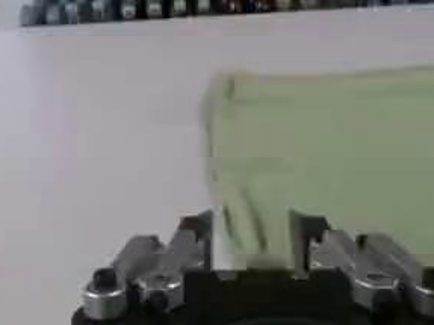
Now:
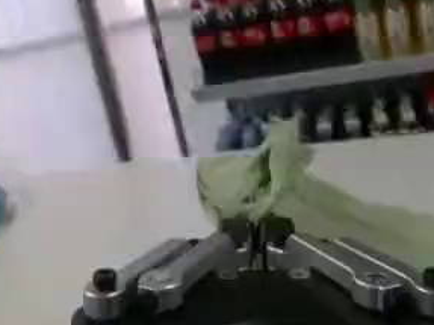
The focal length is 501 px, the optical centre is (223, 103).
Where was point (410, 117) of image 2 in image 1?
[205, 5]
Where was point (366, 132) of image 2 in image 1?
[167, 15]
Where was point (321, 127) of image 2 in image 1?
[125, 10]
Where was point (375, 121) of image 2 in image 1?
[175, 7]
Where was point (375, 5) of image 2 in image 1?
out of view
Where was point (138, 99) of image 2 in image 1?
out of view
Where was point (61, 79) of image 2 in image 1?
out of view
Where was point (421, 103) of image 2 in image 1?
out of view
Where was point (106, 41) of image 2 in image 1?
out of view
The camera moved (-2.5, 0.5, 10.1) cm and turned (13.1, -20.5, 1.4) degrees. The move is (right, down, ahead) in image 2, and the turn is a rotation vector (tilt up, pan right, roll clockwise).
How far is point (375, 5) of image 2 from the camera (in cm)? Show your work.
Match in image 1: out of view, so can't triangulate
Estimated depth: about 123.1 cm
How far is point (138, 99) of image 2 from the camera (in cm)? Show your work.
Match in image 1: out of view, so can't triangulate
Estimated depth: about 218.2 cm
